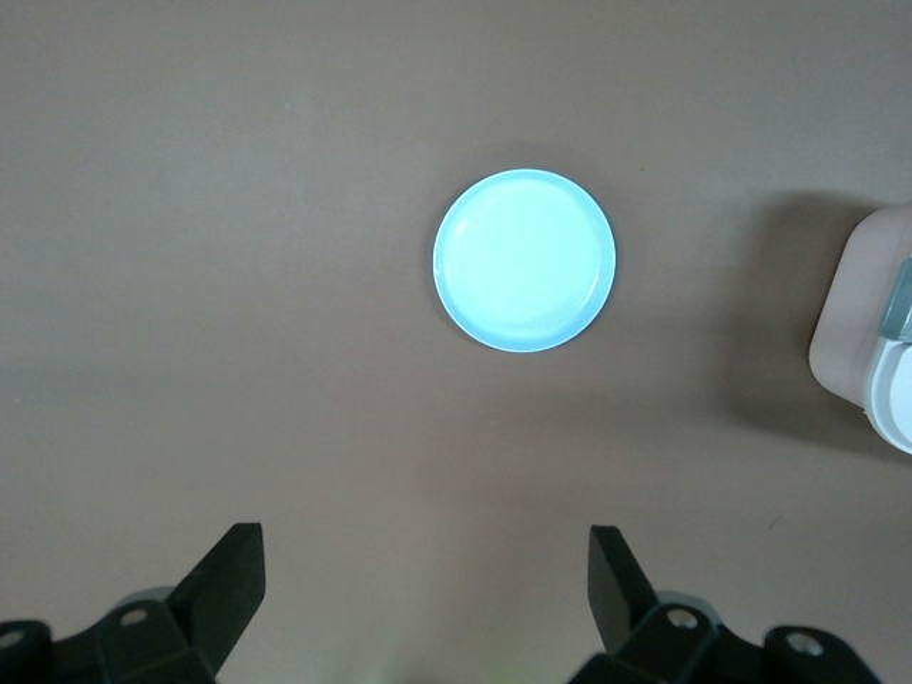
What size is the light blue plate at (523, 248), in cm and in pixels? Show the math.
True span ≈ 18.5 cm
Opposite edges: (524, 170), (524, 351)
Span in pixels = 351 - 170 = 181 px
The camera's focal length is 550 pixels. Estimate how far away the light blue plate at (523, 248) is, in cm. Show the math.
Distance from the camera = focal length × true span / span in pixels = 550 × 18.5 / 181 = 56.2 cm
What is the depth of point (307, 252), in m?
0.59
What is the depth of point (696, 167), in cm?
55.9
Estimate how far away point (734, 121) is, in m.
0.55
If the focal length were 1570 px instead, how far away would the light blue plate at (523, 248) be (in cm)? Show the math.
Distance from the camera = focal length × true span / span in pixels = 1570 × 18.5 / 181 = 160.5 cm
